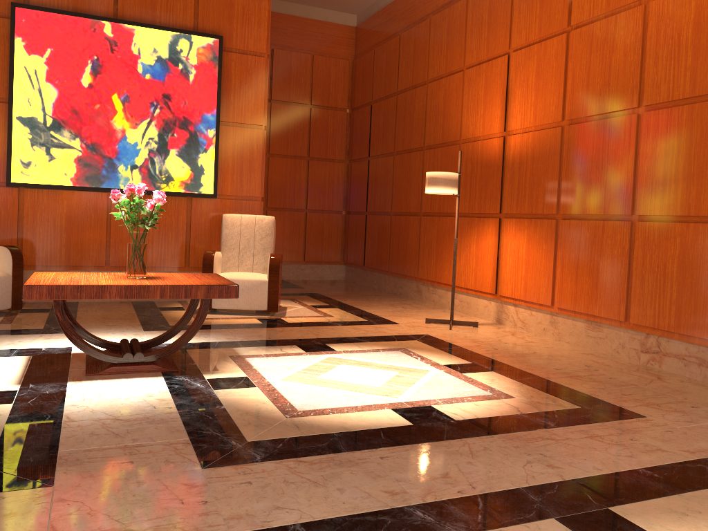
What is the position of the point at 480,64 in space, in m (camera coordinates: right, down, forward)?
(1.33, -1.86, 6.45)

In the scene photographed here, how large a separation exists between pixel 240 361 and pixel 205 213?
2994mm

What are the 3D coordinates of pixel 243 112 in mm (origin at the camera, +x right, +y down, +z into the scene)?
(-1225, -1420, 6761)

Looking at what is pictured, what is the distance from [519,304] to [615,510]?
148 inches

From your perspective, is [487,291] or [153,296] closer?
[153,296]

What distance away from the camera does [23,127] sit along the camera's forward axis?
5875 millimetres

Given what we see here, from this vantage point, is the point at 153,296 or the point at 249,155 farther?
the point at 249,155

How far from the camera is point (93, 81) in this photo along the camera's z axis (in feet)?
20.0

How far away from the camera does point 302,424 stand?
284 cm

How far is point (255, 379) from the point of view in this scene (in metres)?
3.60

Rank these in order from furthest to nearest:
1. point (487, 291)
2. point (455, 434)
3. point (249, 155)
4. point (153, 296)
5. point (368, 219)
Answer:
point (368, 219)
point (249, 155)
point (487, 291)
point (153, 296)
point (455, 434)

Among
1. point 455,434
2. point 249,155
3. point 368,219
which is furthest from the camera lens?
point 368,219

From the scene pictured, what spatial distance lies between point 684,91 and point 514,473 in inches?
122

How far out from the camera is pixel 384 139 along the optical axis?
27.8 feet

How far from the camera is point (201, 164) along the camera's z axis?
6.55m

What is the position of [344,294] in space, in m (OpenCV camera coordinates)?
(-0.12, 0.69, 7.83)

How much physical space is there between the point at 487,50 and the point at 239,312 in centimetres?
366

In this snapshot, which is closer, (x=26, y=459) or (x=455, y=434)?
(x=26, y=459)

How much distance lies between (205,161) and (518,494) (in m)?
5.19

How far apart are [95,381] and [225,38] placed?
4403mm

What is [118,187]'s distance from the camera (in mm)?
6233

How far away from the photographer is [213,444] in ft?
8.35

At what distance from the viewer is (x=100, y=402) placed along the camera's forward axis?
9.95ft
